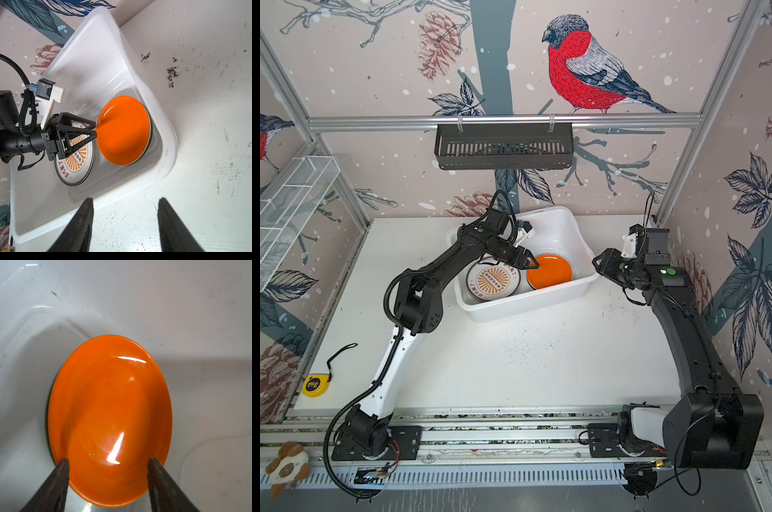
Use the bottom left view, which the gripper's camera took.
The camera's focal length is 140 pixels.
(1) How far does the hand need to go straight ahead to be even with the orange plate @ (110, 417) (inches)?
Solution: 2in.
